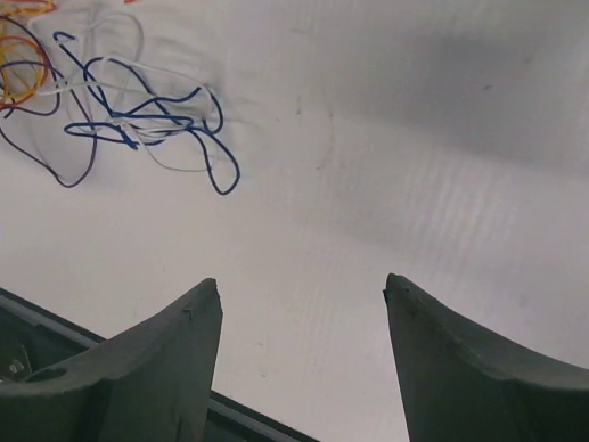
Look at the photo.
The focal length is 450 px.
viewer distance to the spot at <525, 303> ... 20.8cm
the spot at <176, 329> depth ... 9.8cm
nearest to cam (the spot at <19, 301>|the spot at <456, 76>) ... The spot at <456, 76>
